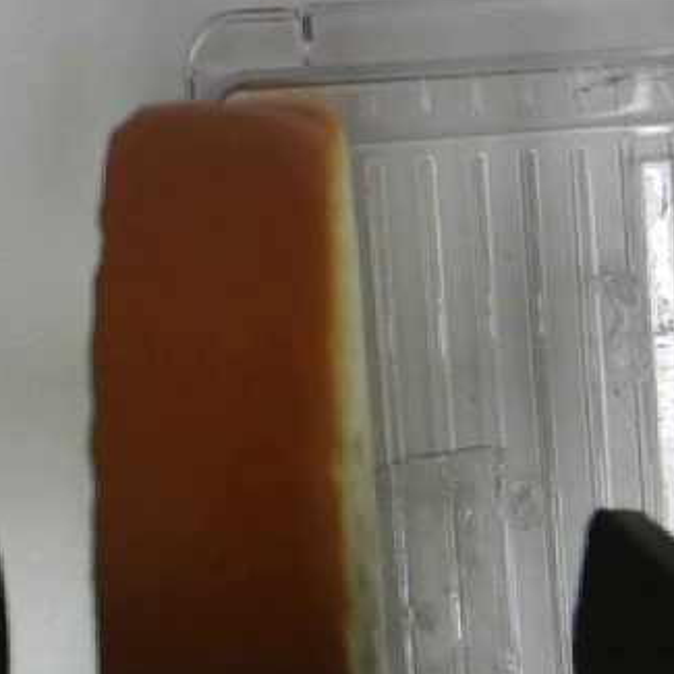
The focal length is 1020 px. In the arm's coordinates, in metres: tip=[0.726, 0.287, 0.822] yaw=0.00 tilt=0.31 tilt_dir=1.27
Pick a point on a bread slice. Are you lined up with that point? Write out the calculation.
Bread slice: pixel (220, 492)
Where the gripper would land: (287, 588)
Error right in the image ≈ -0.010 m
Error up in the image ≈ 0.021 m
Image right, in the arm's axes = (cos(yaw), sin(yaw)) = (cos(0.00), sin(0.00)) = (1.000, 0.000)
Image up, in the arm's axes = (-sin(yaw), cos(yaw)) = (0.000, 1.000)
Move = error right × image right + error up × image up = -0.010 × (1.000, 0.000) + 0.021 × (0.000, 1.000) = (-0.010, 0.021) m
Goal = tip + move = (0.726, 0.287) + (-0.010, 0.021) = (0.716, 0.308) m
Distance to move = √((-0.010)² + 0.021²) = 0.023 m
Lined up (within 0.02 m)? 0.023 ≥ 0.02, so no
